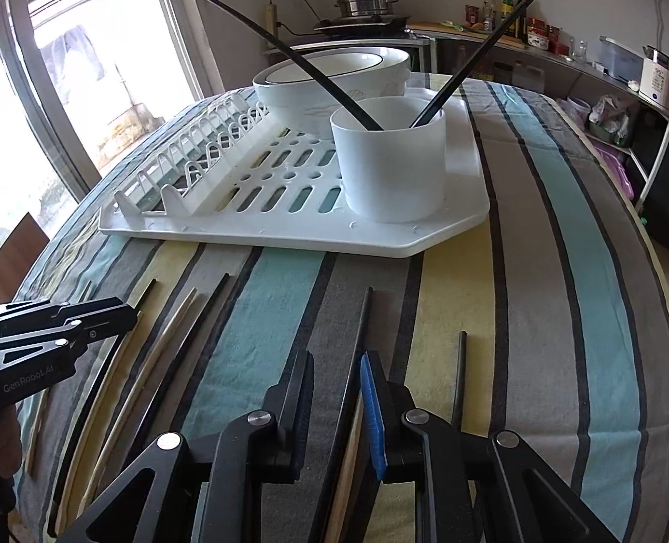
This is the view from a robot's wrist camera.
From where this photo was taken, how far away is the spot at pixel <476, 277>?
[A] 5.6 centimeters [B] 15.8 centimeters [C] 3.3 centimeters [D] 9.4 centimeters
B
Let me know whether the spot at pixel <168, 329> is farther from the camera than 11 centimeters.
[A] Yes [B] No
A
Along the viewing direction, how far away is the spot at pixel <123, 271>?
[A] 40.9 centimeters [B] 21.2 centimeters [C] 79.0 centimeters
B
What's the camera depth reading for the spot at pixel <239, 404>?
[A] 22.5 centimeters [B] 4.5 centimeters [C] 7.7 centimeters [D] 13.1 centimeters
D
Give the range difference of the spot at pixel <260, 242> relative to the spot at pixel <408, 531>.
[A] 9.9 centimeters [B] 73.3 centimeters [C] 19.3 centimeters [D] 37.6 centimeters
A
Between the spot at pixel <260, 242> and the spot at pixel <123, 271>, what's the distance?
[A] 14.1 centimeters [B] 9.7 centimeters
A
